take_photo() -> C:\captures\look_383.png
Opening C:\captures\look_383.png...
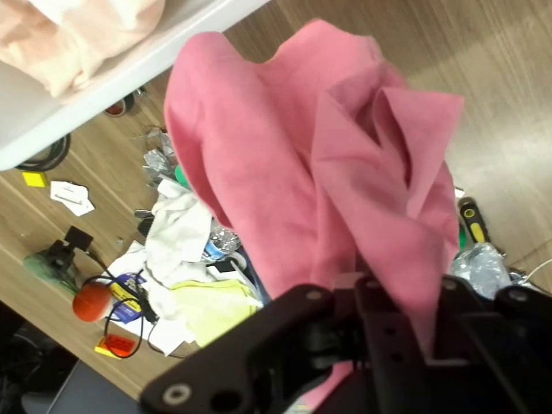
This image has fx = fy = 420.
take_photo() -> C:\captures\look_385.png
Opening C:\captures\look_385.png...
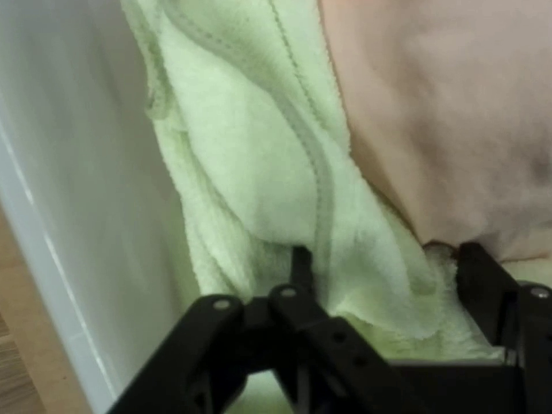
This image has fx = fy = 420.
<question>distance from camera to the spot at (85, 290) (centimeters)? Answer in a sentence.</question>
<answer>It's about 12.1 centimeters away.</answer>
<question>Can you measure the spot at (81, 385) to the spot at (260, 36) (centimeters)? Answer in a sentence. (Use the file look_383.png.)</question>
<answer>My estimate is 114.9 centimeters.</answer>
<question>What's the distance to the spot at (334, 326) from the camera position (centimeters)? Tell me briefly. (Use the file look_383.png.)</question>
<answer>11.9 centimeters, roughly.</answer>
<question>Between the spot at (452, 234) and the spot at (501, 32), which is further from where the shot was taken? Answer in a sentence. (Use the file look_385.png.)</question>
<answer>The spot at (452, 234) is more distant.</answer>
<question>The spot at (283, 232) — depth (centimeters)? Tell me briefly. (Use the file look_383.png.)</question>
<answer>Looks like 16.1 centimeters.</answer>
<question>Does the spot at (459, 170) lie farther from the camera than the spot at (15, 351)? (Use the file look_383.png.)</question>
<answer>nope</answer>
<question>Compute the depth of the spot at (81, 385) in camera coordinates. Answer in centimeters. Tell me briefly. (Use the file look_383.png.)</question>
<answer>126.3 centimeters.</answer>
